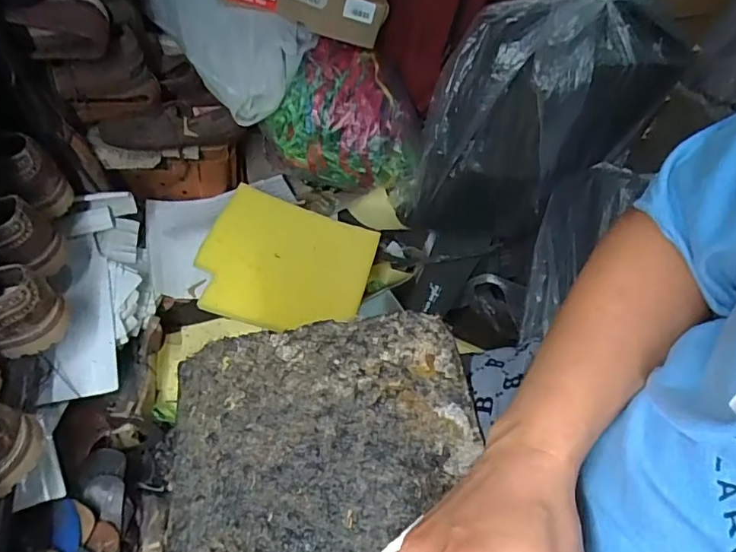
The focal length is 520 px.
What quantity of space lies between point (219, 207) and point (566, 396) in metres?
0.808

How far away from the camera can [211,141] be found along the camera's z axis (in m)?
0.868

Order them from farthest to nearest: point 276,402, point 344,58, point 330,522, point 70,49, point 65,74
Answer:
1. point 344,58
2. point 65,74
3. point 70,49
4. point 276,402
5. point 330,522

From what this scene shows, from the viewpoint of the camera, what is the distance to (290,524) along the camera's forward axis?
37.8cm

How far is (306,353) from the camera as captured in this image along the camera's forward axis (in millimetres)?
451

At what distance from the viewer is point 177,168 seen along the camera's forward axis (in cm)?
92.9

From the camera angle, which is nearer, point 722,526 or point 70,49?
point 722,526

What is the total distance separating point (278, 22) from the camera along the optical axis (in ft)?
2.540

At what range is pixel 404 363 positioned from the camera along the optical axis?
43.2cm

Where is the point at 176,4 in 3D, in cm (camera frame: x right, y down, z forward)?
(-30.5, -43.4, 82.3)

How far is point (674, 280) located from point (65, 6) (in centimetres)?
74.3

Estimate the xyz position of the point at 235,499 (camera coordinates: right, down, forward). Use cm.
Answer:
(-10.1, 17.0, 39.4)

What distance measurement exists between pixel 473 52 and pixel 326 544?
0.672m

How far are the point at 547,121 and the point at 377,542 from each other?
623 mm

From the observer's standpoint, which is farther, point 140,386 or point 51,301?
point 140,386

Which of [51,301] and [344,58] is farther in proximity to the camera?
[344,58]

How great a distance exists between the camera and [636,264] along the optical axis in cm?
33.6

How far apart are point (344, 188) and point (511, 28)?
15.68 inches

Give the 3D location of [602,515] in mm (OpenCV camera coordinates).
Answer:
(126, 129, 279)

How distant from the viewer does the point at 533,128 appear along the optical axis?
2.582ft

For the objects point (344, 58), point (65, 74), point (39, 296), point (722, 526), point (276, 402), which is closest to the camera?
point (722, 526)

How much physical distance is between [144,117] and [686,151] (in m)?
0.756

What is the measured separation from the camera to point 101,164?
32.37 inches
